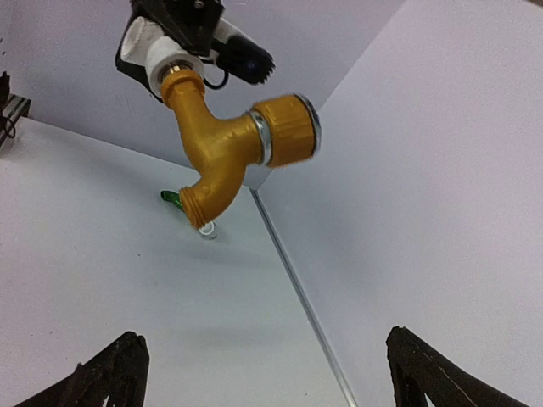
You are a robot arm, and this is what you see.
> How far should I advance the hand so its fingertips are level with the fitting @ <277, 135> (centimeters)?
The fitting @ <277, 135> is 8 cm ahead.
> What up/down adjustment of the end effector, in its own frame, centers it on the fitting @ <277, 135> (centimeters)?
Go 6 cm up.
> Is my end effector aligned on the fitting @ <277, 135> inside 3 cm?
No
